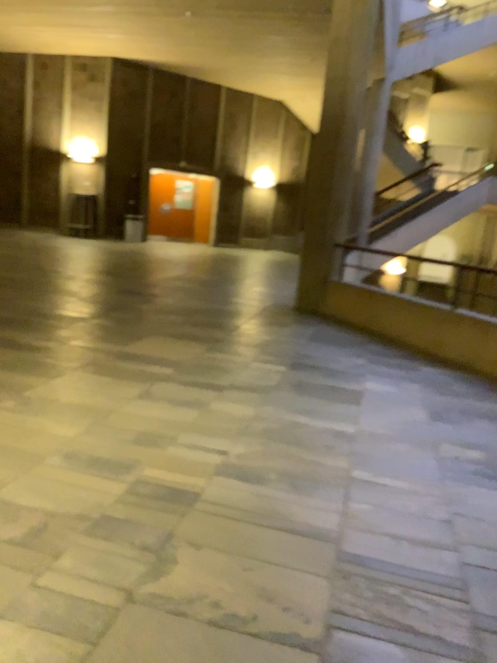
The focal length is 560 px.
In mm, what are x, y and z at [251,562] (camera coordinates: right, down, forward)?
(12, 810, 1896)

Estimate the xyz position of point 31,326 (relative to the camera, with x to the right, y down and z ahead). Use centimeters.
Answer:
(-186, 2, 478)

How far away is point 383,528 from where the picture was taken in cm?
219

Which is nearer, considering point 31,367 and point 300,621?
point 300,621

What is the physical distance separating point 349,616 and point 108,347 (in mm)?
3115

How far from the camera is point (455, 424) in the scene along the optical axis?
3449mm

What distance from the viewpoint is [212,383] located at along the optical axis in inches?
147

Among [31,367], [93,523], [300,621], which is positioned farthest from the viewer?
[31,367]

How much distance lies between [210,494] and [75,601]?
77 cm

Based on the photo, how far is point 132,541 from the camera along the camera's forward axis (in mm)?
1956

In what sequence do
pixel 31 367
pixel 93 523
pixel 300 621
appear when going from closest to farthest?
pixel 300 621
pixel 93 523
pixel 31 367

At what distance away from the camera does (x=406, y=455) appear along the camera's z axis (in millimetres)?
2895

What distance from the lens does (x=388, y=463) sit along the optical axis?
109 inches

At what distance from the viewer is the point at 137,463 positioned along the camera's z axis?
2533 mm

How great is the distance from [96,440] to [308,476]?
3.44 feet

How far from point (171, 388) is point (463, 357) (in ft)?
9.25

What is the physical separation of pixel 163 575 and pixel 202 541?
8.9 inches

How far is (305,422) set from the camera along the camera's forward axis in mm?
3211

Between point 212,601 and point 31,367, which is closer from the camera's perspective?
point 212,601

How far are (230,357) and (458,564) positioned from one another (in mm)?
2601

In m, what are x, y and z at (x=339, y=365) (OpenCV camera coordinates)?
(0.74, 0.33, 4.47)

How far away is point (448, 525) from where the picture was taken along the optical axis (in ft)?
7.41

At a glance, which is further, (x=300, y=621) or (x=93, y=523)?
(x=93, y=523)
